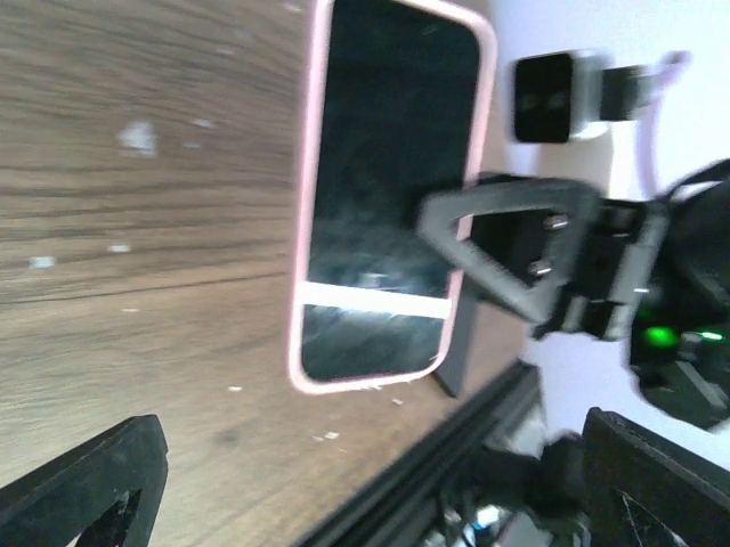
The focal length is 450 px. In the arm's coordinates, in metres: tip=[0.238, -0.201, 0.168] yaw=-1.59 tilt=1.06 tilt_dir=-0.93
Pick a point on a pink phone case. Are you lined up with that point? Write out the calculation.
Pink phone case: pixel (321, 17)
Going straight down, the gripper lands at: (63, 389)
Offset right in the image ~ 0.019 m
Offset up in the image ~ 0.124 m
Image right, in the arm's axes = (cos(yaw), sin(yaw)) = (cos(-1.59), sin(-1.59)) = (-0.019, -1.000)
Image up, in the arm's axes = (-sin(yaw), cos(yaw)) = (1.000, -0.019)
Move = offset right * image right + offset up * image up = 0.019 * (-0.019, -1.000) + 0.124 * (1.000, -0.019) = (0.124, -0.021) m
Target = tip + move = (0.238, -0.201) + (0.124, -0.021) = (0.362, -0.222) m
Length of the move = sqrt(0.124**2 + (-0.021)**2) = 0.126 m
Lined up (within 0.02 m)? 0.126 >= 0.02, so no
